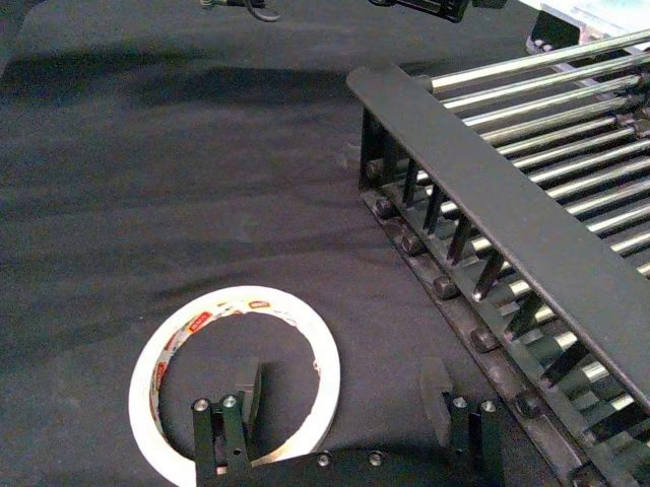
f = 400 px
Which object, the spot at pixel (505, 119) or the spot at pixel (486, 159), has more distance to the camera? the spot at pixel (505, 119)
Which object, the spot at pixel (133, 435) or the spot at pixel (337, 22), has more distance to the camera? the spot at pixel (337, 22)
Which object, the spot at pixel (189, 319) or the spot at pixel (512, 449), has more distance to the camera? the spot at pixel (189, 319)
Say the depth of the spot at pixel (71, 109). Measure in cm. approximately 34.8 centimeters
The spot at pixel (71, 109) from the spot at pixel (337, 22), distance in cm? approximately 30.7 centimeters
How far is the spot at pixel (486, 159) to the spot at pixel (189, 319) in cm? approximately 15.0 centimeters
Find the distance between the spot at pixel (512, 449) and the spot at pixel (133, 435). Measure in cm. approximately 15.6 centimeters
